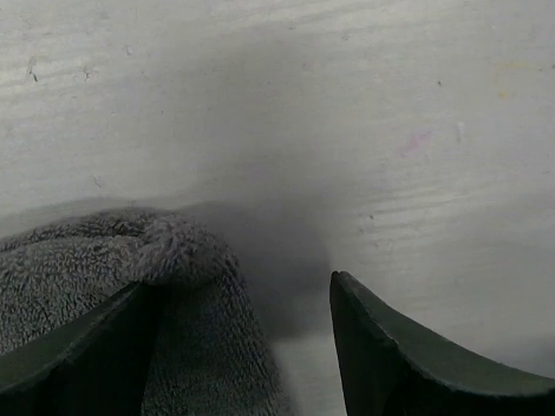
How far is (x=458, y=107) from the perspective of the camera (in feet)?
0.473

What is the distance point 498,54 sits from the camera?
5.51 inches

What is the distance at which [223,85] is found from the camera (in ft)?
0.461

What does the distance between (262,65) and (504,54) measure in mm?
74

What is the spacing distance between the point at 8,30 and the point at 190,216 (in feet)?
0.256

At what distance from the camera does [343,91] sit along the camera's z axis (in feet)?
0.466

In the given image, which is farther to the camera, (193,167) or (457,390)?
(193,167)

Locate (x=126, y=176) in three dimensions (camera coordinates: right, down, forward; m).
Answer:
(-0.049, -0.010, 0.148)

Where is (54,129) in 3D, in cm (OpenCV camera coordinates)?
(-7.0, -2.5, 14.3)

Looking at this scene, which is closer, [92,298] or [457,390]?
[457,390]

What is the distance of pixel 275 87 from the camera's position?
141mm

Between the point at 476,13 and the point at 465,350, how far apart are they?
0.333ft

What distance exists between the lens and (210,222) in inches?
6.01

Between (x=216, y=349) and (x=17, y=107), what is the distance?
10.1cm

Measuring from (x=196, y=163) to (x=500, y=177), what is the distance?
99 millimetres

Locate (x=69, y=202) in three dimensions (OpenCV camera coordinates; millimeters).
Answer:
(-68, -2, 150)

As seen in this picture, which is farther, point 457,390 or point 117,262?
point 117,262

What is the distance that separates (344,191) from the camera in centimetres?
15.1

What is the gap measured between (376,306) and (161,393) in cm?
9.1

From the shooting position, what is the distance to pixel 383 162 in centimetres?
14.8

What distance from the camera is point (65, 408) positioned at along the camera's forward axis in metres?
0.076
